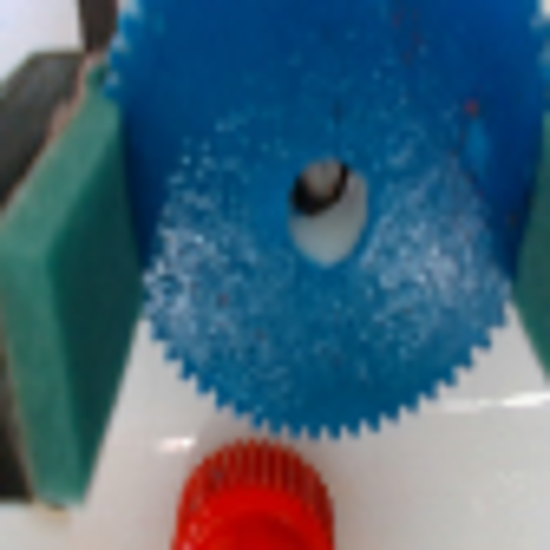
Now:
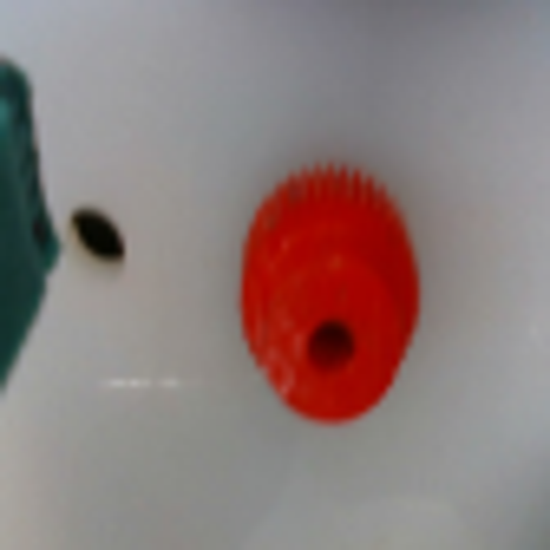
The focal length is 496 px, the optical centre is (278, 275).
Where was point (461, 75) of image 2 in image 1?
out of view
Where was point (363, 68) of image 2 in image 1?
out of view
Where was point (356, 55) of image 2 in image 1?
out of view
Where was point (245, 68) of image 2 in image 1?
out of view
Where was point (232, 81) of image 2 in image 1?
out of view
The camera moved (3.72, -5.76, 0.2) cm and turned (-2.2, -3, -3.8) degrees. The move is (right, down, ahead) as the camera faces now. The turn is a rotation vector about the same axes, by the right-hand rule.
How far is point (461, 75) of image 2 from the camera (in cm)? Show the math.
Match in image 1: out of view, so can't triangulate
Depth by eye ≈ 19.0 cm
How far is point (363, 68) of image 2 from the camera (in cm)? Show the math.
Match in image 1: out of view, so can't triangulate
Depth by eye ≈ 19.2 cm
